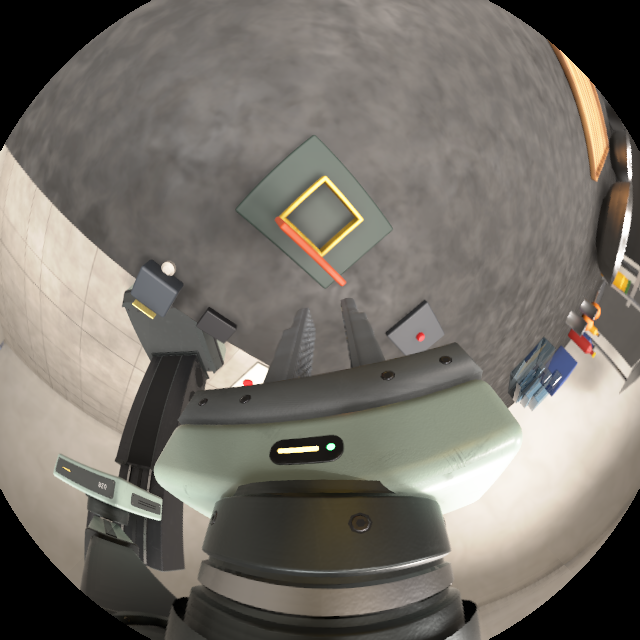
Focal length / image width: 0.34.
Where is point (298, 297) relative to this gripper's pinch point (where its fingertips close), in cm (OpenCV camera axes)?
(-3.5, -2.7, 10.4)

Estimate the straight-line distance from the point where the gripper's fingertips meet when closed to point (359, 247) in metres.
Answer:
0.117

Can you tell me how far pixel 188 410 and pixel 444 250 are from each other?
1.171 feet

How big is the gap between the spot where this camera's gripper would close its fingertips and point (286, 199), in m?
0.133

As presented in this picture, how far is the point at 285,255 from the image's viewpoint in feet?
0.830

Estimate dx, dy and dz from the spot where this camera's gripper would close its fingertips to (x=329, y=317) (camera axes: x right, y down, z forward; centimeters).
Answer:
(0.7, 0.0, 13.3)

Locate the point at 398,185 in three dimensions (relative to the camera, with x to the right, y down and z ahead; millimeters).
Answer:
(97, -167, 223)

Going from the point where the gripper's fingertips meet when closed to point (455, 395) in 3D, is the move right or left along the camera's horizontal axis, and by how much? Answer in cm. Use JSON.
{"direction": "right", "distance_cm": 3.0}

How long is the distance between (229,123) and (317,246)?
7.08 inches

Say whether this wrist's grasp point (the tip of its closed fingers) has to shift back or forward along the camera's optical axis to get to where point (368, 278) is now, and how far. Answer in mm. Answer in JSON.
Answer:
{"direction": "forward", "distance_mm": 107}

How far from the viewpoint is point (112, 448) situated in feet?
5.321

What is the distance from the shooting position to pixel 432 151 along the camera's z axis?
0.197 meters

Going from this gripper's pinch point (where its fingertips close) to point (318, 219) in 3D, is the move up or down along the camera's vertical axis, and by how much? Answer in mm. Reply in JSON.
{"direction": "up", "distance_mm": 109}

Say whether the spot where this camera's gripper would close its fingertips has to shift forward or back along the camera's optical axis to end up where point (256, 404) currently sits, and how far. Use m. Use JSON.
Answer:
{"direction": "back", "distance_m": 0.117}

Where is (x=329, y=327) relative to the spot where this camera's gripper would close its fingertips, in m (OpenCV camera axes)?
(0.008, 0.015, 0.144)

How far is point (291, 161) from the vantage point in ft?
0.598

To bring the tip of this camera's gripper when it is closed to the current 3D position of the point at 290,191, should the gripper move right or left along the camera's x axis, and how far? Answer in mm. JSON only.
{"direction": "left", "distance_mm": 38}

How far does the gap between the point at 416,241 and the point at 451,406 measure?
281mm

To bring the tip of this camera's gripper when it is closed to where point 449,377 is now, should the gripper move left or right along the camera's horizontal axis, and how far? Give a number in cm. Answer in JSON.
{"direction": "right", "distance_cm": 3.2}

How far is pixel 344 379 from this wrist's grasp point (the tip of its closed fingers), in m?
0.118
